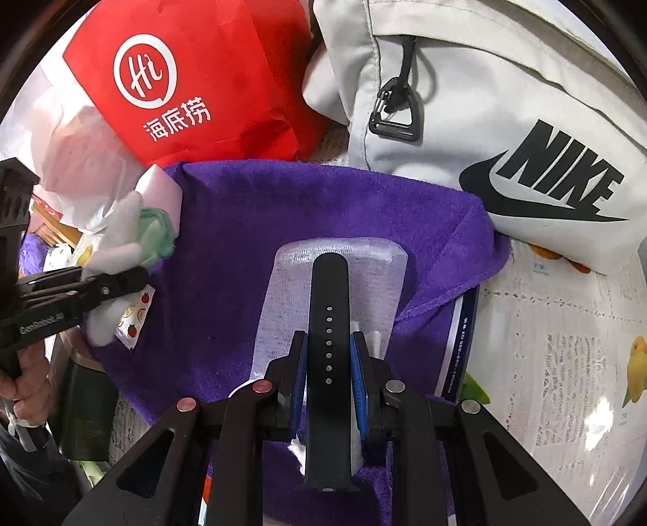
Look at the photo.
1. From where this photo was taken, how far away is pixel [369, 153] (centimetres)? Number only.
15.0
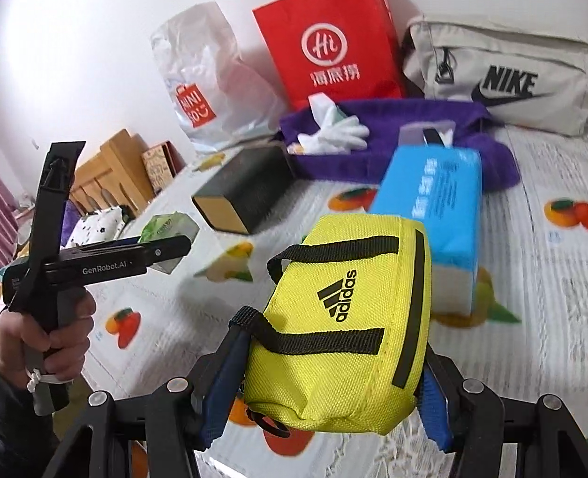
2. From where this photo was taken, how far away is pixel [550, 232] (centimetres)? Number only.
19.2
